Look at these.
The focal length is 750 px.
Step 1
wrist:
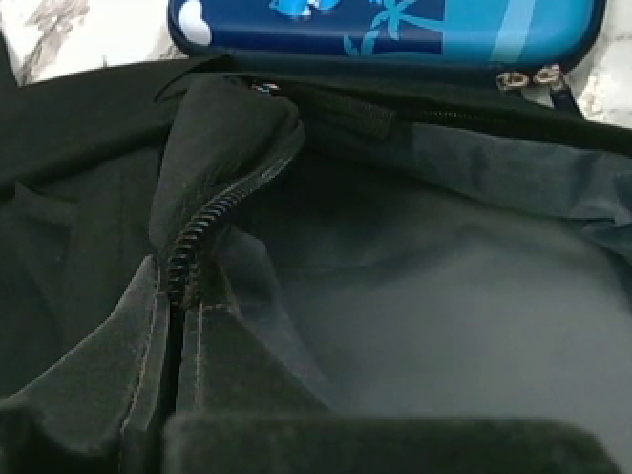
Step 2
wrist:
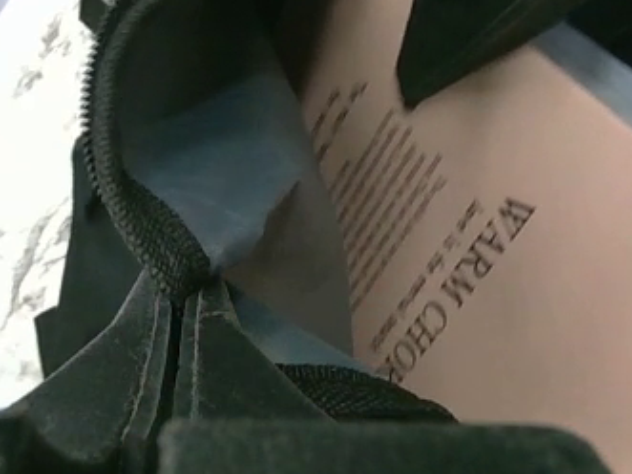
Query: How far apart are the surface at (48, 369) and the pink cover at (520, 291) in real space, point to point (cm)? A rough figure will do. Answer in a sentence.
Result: It's about 40 cm.
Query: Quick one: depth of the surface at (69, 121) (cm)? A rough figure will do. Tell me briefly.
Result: About 58 cm.
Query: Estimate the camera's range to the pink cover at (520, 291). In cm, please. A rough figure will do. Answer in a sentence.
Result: It's 23 cm away.
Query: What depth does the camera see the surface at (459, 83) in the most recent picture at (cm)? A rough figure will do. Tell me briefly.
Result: Depth: 24 cm.
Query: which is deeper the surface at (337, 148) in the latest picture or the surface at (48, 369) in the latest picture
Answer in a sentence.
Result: The surface at (48, 369) in the latest picture is deeper.
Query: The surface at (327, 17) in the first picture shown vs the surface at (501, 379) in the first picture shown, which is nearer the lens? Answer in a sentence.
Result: I'd say the surface at (501, 379) in the first picture shown.
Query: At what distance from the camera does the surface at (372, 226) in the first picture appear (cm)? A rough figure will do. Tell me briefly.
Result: Somewhere near 34 cm.
